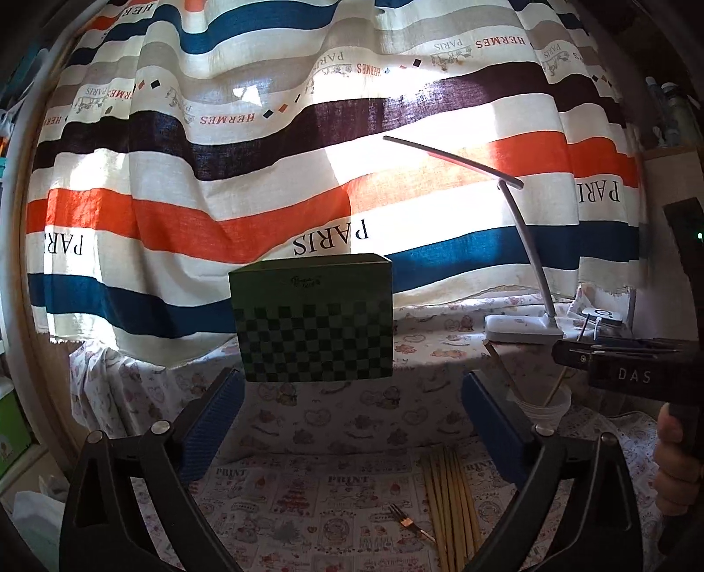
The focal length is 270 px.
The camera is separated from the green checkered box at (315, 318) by 28 cm.
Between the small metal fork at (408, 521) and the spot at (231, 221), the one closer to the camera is the small metal fork at (408, 521).
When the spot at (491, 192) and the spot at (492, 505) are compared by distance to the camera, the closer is the spot at (492, 505).
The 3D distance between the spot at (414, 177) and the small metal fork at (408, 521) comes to 48 cm.
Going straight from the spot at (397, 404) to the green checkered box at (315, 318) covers 16 cm.
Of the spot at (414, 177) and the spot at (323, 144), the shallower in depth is the spot at (323, 144).
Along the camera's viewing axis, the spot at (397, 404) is 33 cm out.
